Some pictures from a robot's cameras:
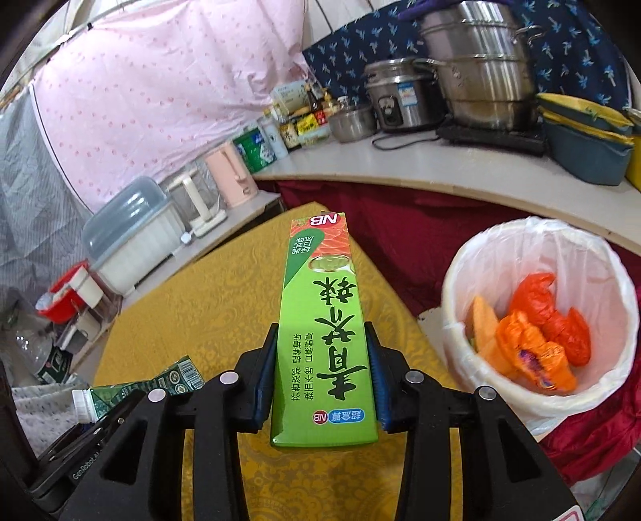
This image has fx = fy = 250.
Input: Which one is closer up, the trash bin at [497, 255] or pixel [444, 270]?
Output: The trash bin at [497, 255]
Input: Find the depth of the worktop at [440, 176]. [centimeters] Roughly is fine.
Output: Roughly 39 centimeters
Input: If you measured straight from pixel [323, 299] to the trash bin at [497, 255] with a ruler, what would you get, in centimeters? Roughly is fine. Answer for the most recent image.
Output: Roughly 29 centimeters
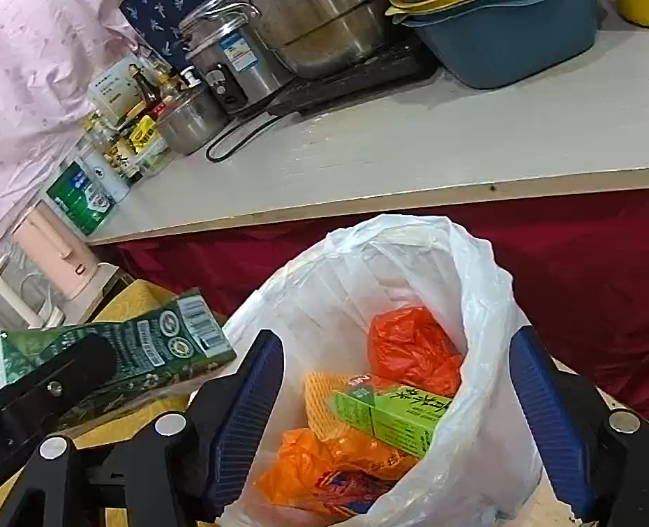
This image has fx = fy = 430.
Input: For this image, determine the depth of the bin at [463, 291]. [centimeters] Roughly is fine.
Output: Roughly 23 centimeters
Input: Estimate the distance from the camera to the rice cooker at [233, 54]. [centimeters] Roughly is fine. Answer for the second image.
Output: Roughly 75 centimeters
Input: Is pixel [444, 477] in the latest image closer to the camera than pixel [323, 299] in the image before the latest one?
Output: No
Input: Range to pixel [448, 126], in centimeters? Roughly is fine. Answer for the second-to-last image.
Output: Roughly 49 centimeters
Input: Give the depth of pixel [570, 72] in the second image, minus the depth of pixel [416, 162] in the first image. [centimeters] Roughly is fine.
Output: -15 centimeters
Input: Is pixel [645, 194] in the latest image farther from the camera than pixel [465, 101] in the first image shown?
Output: No
